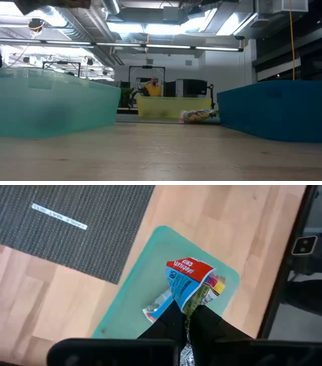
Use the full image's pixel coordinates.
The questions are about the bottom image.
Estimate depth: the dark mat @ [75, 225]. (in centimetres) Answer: 31.3
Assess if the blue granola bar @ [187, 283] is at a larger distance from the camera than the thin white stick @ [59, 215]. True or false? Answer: False
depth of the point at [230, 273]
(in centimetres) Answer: 38.7
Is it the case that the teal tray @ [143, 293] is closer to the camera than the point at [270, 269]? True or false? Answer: True
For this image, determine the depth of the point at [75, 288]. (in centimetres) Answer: 31.4
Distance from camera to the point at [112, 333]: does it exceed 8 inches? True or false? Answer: True
